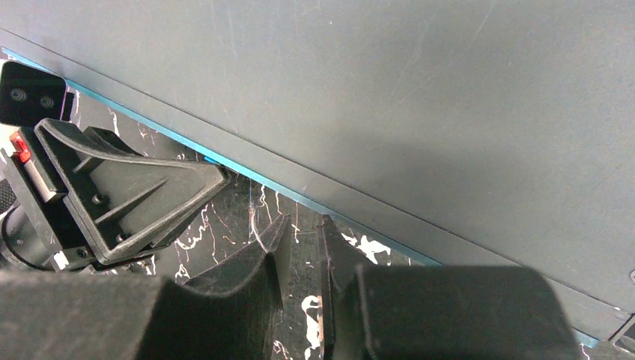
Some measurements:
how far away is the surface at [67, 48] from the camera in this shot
Roughly 23.1 cm from the viewpoint.
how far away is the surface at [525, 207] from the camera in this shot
Roughly 12.6 cm from the viewpoint.
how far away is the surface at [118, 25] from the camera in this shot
Roughly 20.4 cm from the viewpoint.
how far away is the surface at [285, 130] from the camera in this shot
Roughly 16.6 cm from the viewpoint.
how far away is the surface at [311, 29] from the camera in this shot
Roughly 14.9 cm from the viewpoint.
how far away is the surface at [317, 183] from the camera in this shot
Roughly 16.4 cm from the viewpoint.
